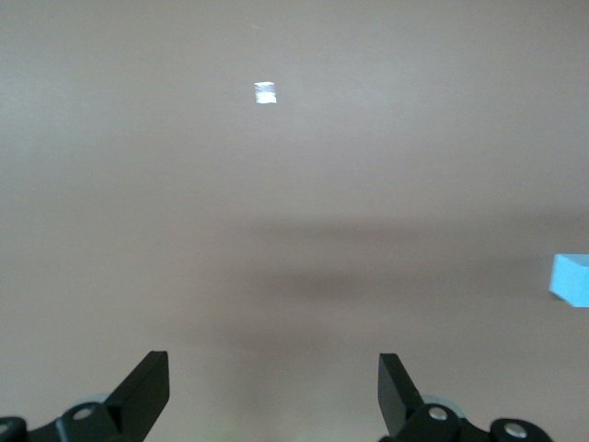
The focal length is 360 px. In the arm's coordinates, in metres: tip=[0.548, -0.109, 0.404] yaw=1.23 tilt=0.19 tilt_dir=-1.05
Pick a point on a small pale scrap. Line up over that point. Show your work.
Small pale scrap: pixel (264, 87)
Where the gripper would land: (323, 204)
Gap right in the picture ≈ -0.087 m
Gap up in the picture ≈ 0.173 m
Picture right, in the arm's axes = (cos(yaw), sin(yaw)) = (cos(1.23), sin(1.23)) = (0.334, 0.942)
Picture up, in the arm's axes = (-sin(yaw), cos(yaw)) = (-0.942, 0.334)
Move = gap right × picture right + gap up × picture up = -0.087 × (0.334, 0.942) + 0.173 × (-0.942, 0.334) = (-0.192, -0.024) m
Target = tip + move = (0.548, -0.109) + (-0.192, -0.024) = (0.356, -0.133) m
Distance to move = √((-0.192)² + (-0.024)²) = 0.193 m
Lined up before moving (within 0.02 m)? 0.193 ≥ 0.02, so no
